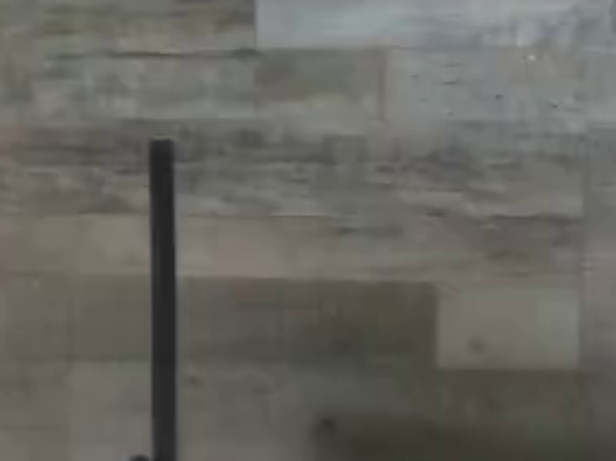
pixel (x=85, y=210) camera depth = 39.8 in.
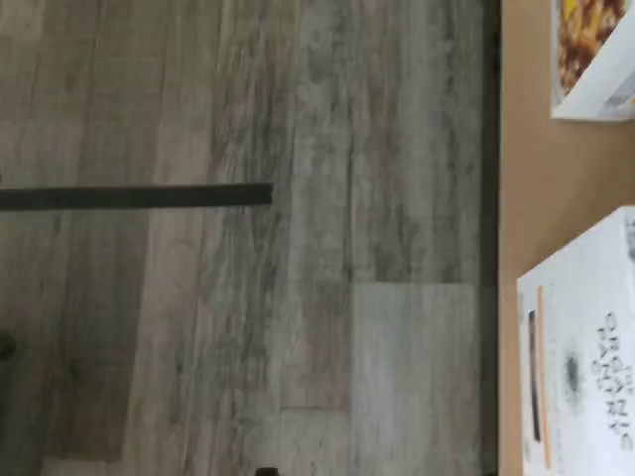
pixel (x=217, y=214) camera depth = 19.4 in.
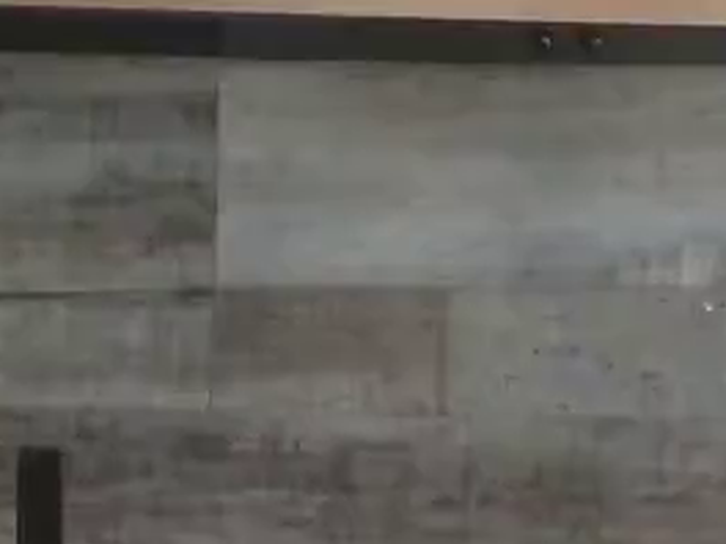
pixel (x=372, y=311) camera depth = 27.4 in.
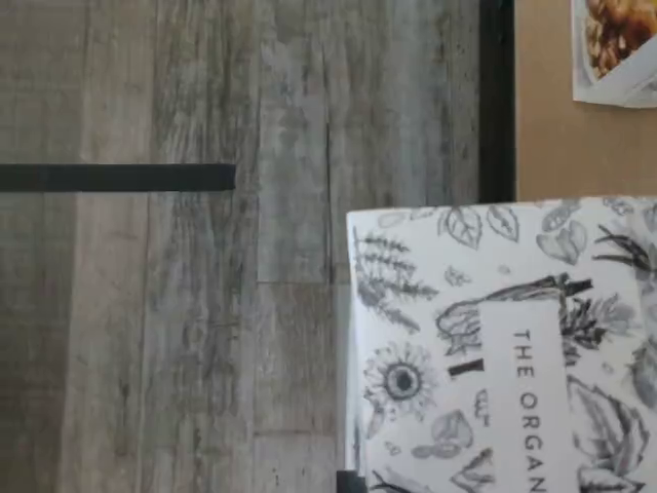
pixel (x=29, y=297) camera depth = 15.8 in.
